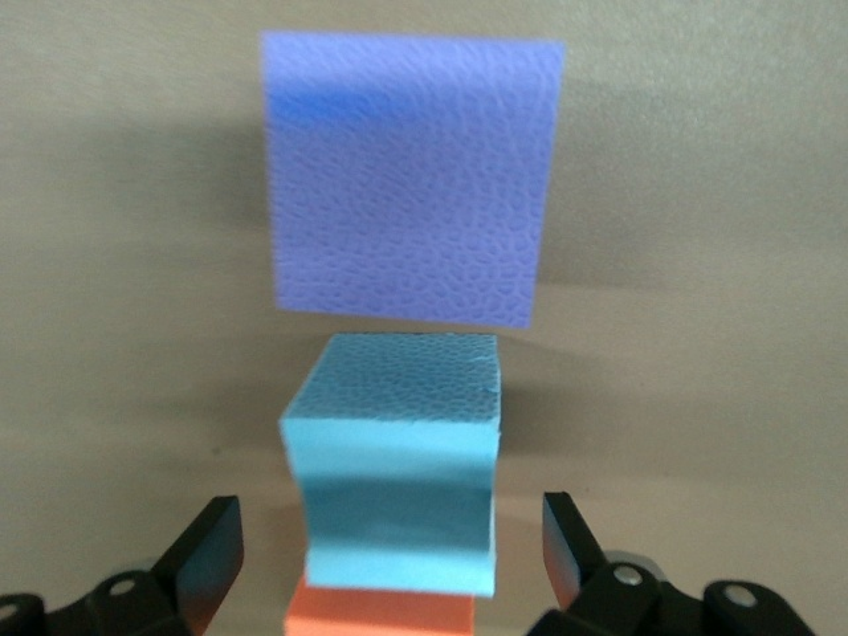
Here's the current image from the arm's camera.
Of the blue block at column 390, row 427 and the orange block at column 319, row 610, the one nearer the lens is the blue block.
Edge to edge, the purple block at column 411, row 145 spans 93 millimetres.
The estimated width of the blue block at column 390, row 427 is 60 millimetres.
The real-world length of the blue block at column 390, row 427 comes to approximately 84 millimetres.
